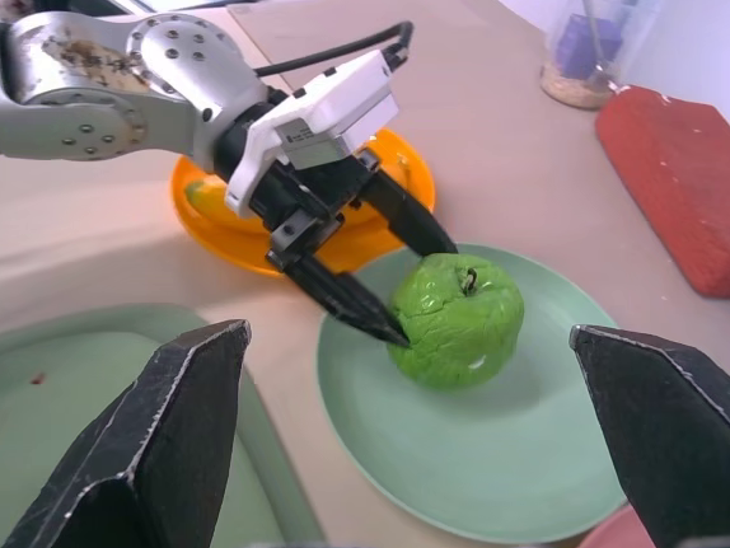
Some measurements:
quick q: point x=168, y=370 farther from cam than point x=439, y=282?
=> no
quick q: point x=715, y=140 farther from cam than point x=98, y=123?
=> yes
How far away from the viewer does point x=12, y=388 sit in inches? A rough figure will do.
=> about 10 in
